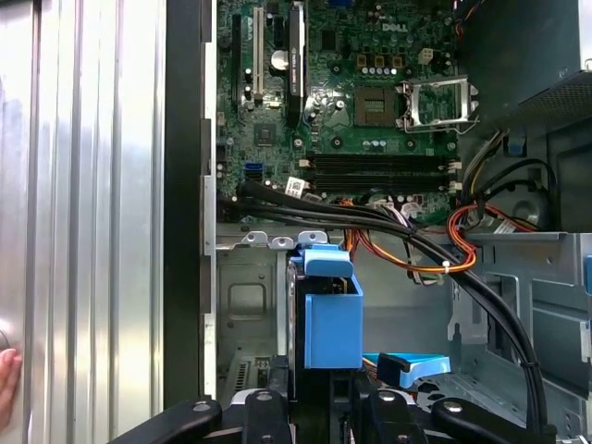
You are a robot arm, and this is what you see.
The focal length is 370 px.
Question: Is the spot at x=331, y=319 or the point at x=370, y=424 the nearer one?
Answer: point at x=370, y=424

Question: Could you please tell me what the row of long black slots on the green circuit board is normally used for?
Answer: Holding memory modules

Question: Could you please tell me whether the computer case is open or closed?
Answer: Open

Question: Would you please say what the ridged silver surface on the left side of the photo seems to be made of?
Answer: It seems to be made of metal.

